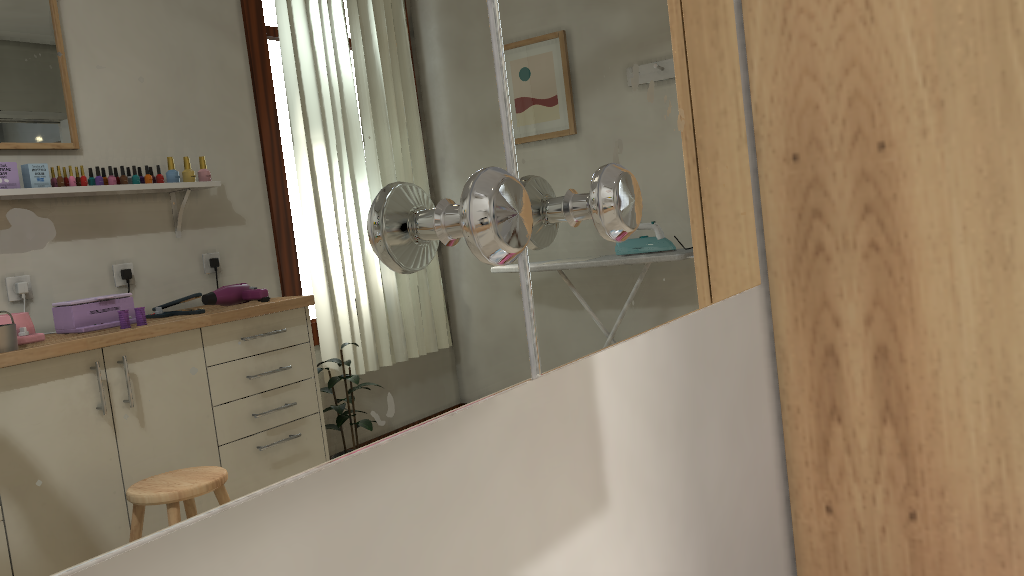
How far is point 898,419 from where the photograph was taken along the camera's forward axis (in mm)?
1044

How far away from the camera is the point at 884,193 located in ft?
3.346

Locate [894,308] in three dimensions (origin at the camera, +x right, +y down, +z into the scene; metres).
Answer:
(0.447, 0.024, 1.030)

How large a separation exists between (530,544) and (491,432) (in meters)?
0.095

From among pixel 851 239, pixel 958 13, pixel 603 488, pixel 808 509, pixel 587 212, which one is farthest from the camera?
pixel 808 509

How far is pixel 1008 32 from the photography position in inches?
36.72

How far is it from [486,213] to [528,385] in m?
0.361

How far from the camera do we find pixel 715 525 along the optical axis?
92.0cm

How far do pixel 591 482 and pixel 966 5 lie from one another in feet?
2.208

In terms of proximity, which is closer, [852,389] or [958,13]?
[958,13]

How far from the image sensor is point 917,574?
1.056 metres

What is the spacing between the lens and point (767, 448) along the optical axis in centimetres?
107.4

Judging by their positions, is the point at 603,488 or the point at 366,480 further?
the point at 603,488

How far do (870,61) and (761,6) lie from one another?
147 mm

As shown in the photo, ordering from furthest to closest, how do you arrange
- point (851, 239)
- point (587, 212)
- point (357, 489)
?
point (851, 239) > point (357, 489) > point (587, 212)

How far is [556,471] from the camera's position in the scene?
0.663m

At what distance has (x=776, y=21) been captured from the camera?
106.0cm

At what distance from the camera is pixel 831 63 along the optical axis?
103.3 cm

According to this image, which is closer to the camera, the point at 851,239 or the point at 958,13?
the point at 958,13

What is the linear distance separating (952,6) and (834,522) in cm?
62.0

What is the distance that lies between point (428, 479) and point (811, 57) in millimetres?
756

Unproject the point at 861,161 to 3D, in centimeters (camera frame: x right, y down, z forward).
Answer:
(40.8, -14.8, 102.9)

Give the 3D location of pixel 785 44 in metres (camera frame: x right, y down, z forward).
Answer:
(0.328, -0.292, 1.058)
